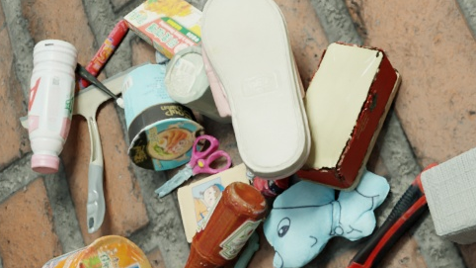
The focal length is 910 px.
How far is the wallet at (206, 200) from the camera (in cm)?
121.7
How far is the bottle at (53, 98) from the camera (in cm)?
135.5
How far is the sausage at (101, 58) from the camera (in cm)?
139.8
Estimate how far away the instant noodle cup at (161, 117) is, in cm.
126.2
